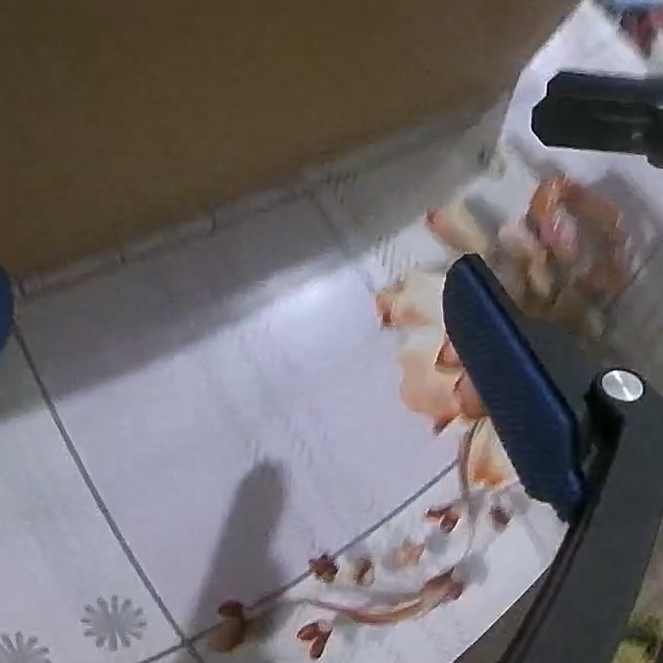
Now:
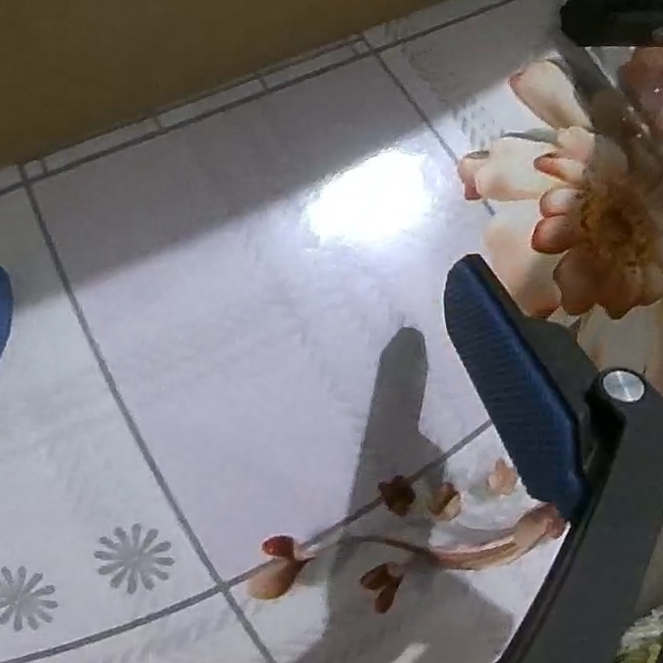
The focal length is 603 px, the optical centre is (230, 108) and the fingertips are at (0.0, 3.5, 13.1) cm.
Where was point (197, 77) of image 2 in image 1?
[157, 214]
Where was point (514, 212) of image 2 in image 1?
[424, 336]
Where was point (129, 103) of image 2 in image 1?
[96, 237]
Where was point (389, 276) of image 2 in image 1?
[321, 390]
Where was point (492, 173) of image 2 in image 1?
[406, 303]
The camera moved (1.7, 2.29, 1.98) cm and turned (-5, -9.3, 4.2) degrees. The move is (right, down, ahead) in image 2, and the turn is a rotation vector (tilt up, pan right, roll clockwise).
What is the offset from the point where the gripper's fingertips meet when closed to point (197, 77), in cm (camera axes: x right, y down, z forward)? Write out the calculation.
Same point in image 1: (157, 214)
Lens distortion: small
With the camera's turn undone = (157, 214) rotated by (5, 9.3, -4.2) degrees = (261, 161)
Parallax in y = 161 - 77 = 84 px
Pixels from centre = 161 - 108 = 53 px
Depth = (focal length * move down - pixels from centre * move ahead) / parallax = (603 * 2.29 - 53 * 1.98) / 84 = (1380.87 - 104.94) / 84 = 1275.93 / 84 = 15.2 cm
Right of the camera = (x - centre x) * depth / focal length = (197 - 230) * 15.2 / 603 = -0.8 cm
Down from the camera = (y - centre y) * depth / focal length = (77 - 108) * 15.2 / 603 = -0.8 cm
Offset = (right, down, depth) - fingertips = (-0.8, -0.8, 15.2) - (0.0, 3.5, 13.1) = (-0.8, -4.3, 2.1) cm
Is that point where the fingertips would close? no
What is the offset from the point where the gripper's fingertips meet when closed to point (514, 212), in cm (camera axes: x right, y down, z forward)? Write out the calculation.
Same point in image 1: (424, 336)
Lens distortion: too large to triangulate
Depth by eye ~ 14.2 cm
Right of the camera ~ 7.3 cm
Down from the camera ~ 2.7 cm
Offset = (right, down, depth) - fingertips = (7.3, 2.7, 14.2) - (0.0, 3.5, 13.1) = (7.3, -0.8, 1.1) cm
Is that point where the fingertips would close? no
